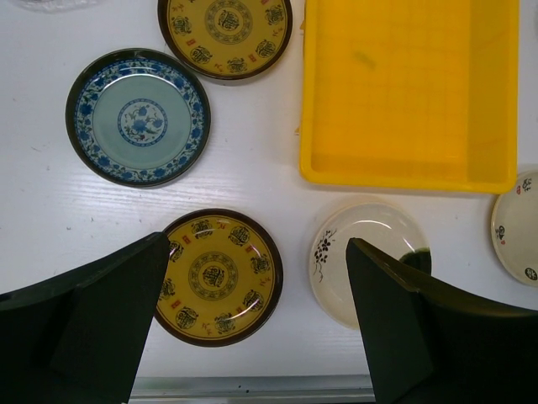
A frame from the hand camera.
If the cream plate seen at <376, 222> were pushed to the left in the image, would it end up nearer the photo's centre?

yes

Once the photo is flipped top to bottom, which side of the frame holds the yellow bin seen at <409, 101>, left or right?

right

